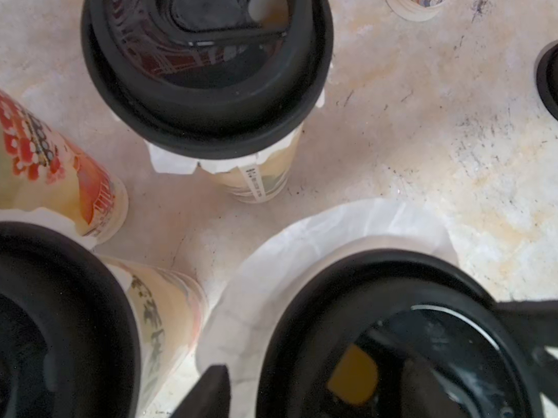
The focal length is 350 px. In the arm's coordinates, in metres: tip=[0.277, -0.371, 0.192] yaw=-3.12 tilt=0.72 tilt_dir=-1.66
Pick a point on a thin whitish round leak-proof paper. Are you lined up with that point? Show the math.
Thin whitish round leak-proof paper: pixel (347, 224)
Where the gripper would land if lowered straight down: (313, 382)
Offset right in the image ≈ 0.011 m
Offset up in the image ≈ 0.042 m
Image right, in the arm's axes = (cos(yaw), sin(yaw)) = (cos(-3.12), sin(-3.12)) = (-1.000, -0.022)
Image up, in the arm's axes = (-sin(yaw), cos(yaw)) = (0.022, -1.000)
Move = offset right × image right + offset up × image up = 0.011 × (-1.000, -0.022) + 0.042 × (0.022, -1.000) = (-0.010, -0.042) m
Goal = tip + move = (0.277, -0.371) + (-0.010, -0.042) = (0.267, -0.413) m
Length of the move = √((-0.010)² + (-0.042)²) = 0.043 m
Lined up (within 0.02 m)? 0.043 ≥ 0.02, so no
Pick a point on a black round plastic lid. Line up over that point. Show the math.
Black round plastic lid: pixel (285, 417)
Where the gripper would land if lowered straight down: (313, 382)
Offset right in the image ≈ -0.007 m
Offset up in the image ≈ -0.005 m
Image right, in the arm's axes = (cos(yaw), sin(yaw)) = (cos(-3.12), sin(-3.12)) = (-1.000, -0.022)
Image up, in the arm's axes = (-sin(yaw), cos(yaw)) = (0.022, -1.000)
Move = offset right × image right + offset up × image up = -0.007 × (-1.000, -0.022) + (-0.005) × (0.022, -1.000) = (0.007, 0.005) m
Goal = tip + move = (0.277, -0.371) + (0.007, 0.005) = (0.284, -0.366) m
Length of the move = √(0.007² + 0.005²) = 0.009 m
Already lined up (within 0.02 m)? 0.009 < 0.02, so yes
